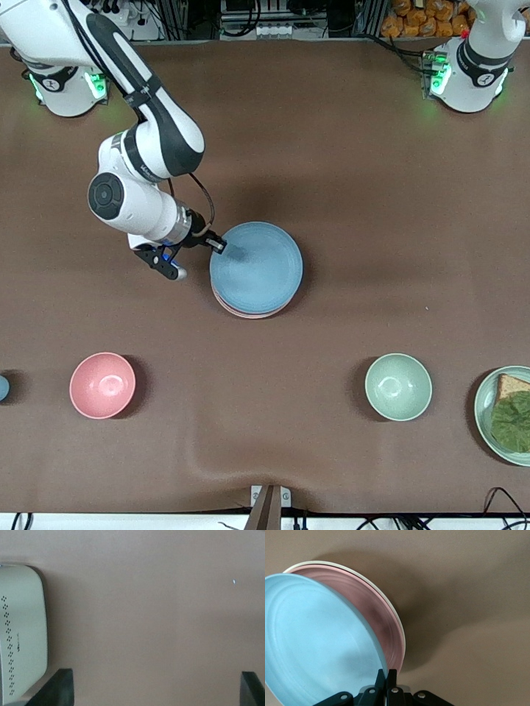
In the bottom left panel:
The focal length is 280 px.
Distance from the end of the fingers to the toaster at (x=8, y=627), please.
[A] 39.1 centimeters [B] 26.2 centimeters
A
